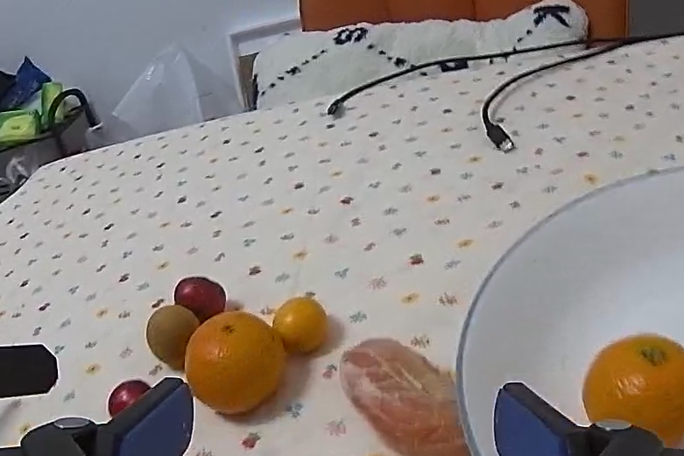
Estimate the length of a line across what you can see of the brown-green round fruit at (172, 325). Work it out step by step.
Physical size: about 2.7 cm
Endpoints: (159, 359), (180, 305)
Apparent size = sqrt((180 - 159)^2 + (359 - 305)^2) = 58 px
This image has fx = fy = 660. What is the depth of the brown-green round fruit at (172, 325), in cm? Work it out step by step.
Depth = focal length * physical size / apparent size = 660 * 2.7 / 58 = 30.7 cm
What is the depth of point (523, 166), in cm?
37.1
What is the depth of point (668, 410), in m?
0.175
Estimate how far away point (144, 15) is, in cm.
174.4
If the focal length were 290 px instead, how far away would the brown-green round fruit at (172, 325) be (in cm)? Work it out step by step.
Depth = focal length * physical size / apparent size = 290 * 2.7 / 58 = 13.5 cm
